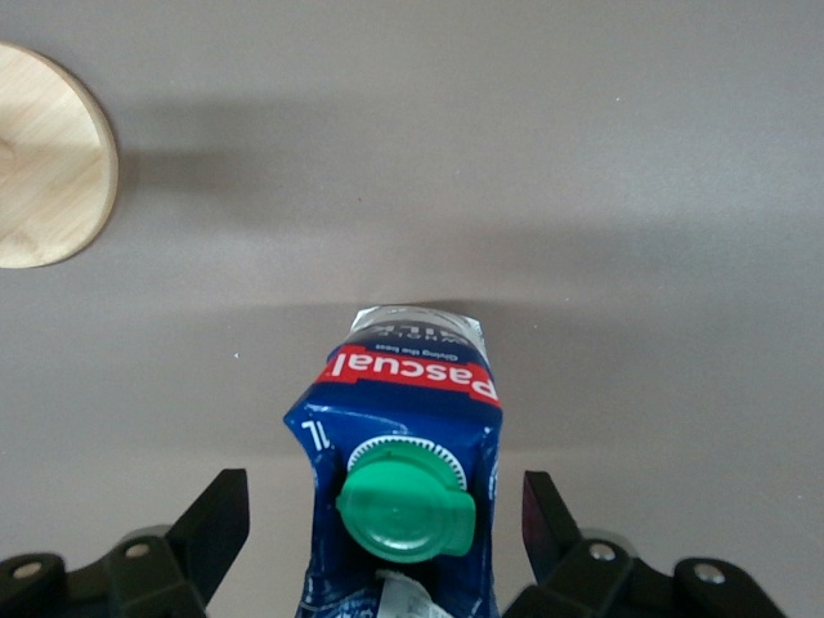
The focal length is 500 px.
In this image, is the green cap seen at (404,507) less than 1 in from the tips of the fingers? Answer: no
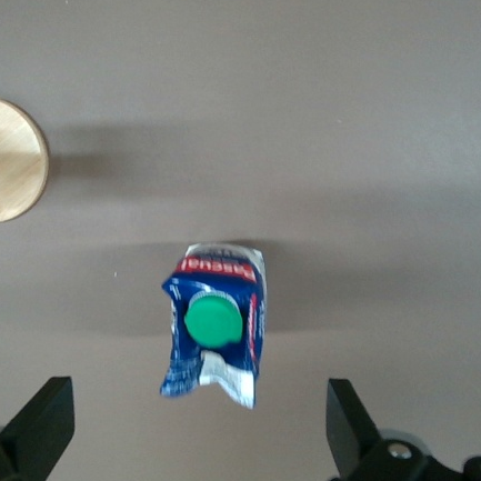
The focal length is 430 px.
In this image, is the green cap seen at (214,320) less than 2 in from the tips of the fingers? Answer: no
